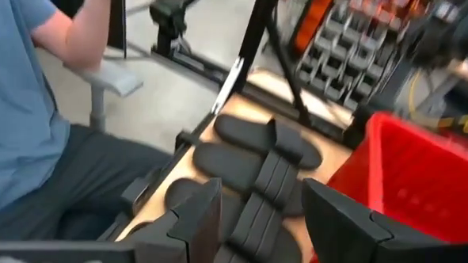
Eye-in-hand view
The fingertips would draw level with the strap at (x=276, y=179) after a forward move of 34.9 centimetres.
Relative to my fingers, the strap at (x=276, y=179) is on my right.
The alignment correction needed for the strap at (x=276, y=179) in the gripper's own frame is 6.7 centimetres to the right and 18.4 centimetres down.
